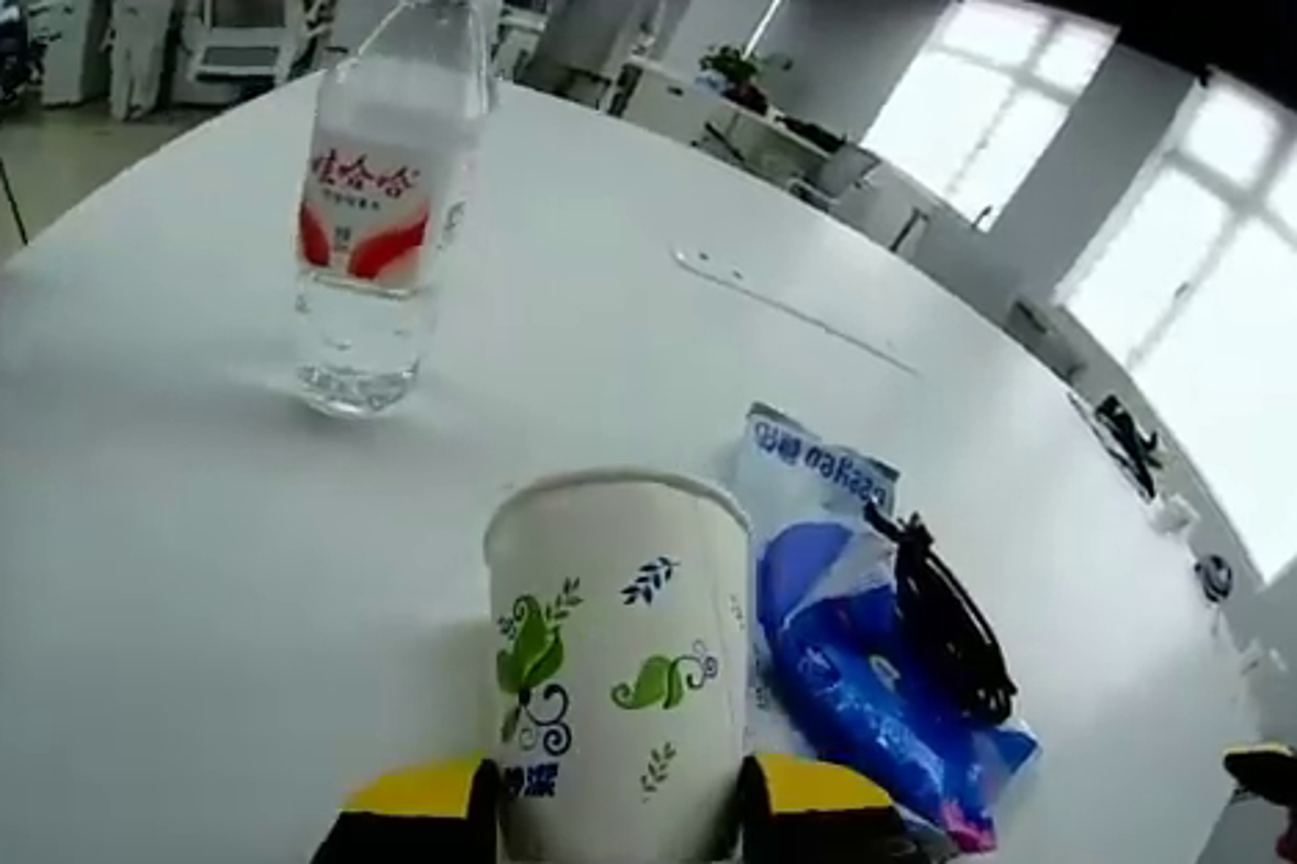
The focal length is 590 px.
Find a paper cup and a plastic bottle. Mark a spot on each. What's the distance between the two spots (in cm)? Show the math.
Paper cup: pixel (616, 564), depth ≈ 11.3 cm
Plastic bottle: pixel (409, 103), depth ≈ 12.6 cm
Gap across the image ≈ 13.5 cm
Depth gap = 12.6 - 11.3 = 1.3 cm
Distance = √(gap across the image² + depth gap²) = √(13.5² + 1.3²) = 13.6 cm
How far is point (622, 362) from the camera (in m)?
0.31
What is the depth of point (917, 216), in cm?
266.7
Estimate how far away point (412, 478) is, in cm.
20.9
